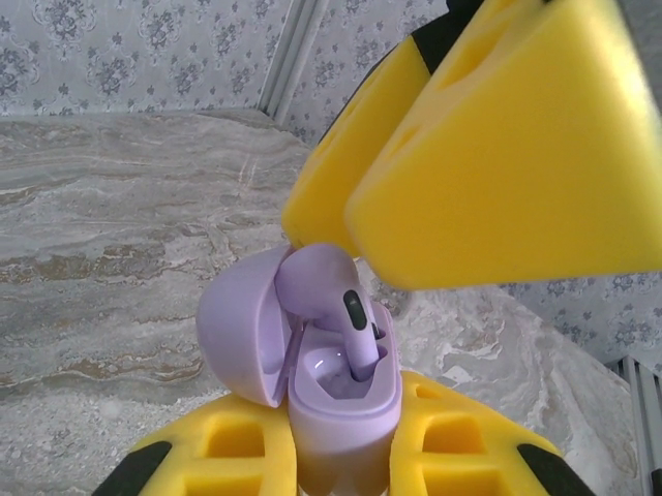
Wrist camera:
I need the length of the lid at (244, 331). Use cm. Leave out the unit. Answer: 2.5
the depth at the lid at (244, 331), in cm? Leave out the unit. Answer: 6.3
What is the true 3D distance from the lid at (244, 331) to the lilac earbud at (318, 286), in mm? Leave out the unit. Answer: 17
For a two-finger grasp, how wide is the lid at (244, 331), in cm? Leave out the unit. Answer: 1.7
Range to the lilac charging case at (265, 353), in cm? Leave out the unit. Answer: 6.7
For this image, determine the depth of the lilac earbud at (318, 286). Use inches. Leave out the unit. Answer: 2.9
